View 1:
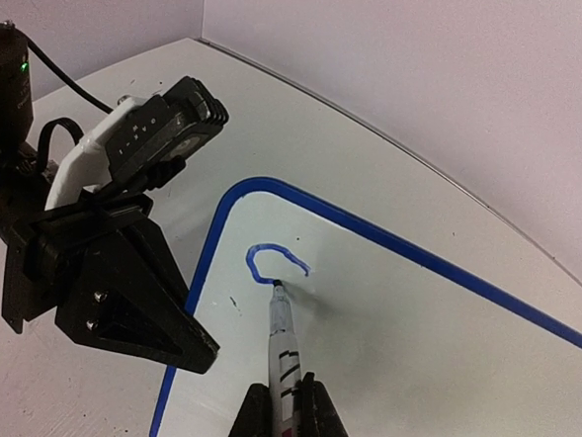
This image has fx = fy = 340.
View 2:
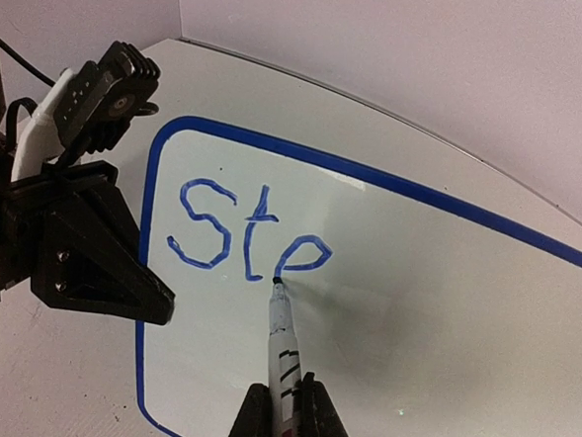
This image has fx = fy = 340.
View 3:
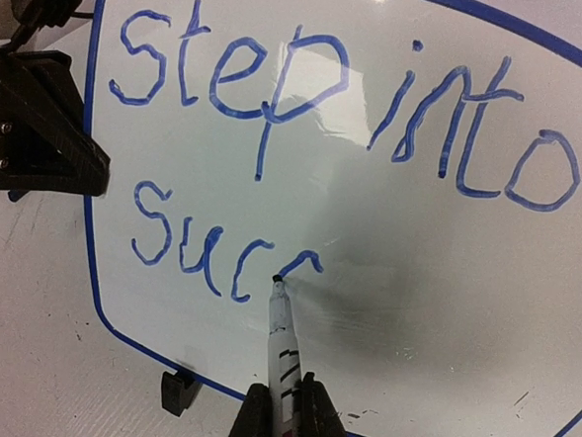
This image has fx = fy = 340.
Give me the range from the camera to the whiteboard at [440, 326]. 125 mm
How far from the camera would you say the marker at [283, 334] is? 104 mm
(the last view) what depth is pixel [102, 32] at 120 mm
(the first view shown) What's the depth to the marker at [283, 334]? 107 mm
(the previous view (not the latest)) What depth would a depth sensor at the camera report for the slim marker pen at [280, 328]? 111 mm
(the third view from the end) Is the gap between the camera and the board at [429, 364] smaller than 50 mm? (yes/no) No
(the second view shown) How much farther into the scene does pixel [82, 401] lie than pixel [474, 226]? 109 mm
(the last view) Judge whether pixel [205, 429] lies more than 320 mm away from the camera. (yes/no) No
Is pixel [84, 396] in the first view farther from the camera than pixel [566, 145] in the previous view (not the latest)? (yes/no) No
